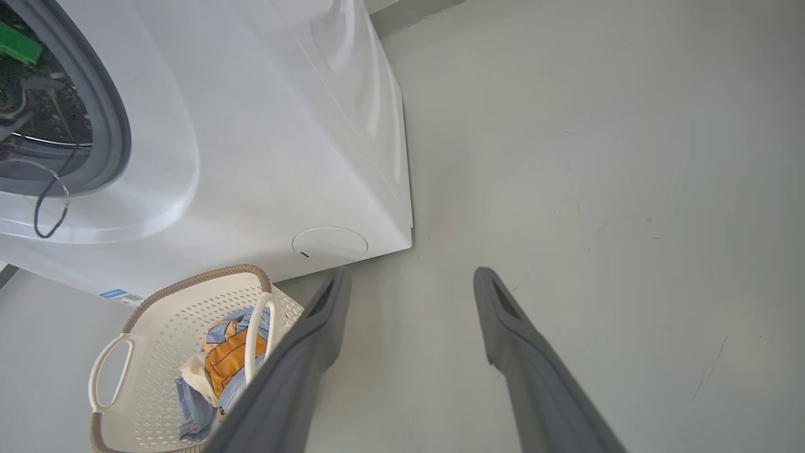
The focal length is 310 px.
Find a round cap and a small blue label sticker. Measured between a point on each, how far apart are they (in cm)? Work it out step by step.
Round cap: pixel (329, 244), depth ≈ 44.7 cm
Small blue label sticker: pixel (114, 293), depth ≈ 52.4 cm
Offset in the image plane ≈ 41.8 cm
Depth offset = 52.4 - 44.7 = 7.7 cm
Total distance = √(offset in the image plane² + depth offset²) = √(41.8² + 7.7²) = 42.5 cm
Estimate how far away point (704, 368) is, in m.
0.292
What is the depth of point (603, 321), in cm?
34.5
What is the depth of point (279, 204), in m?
0.367
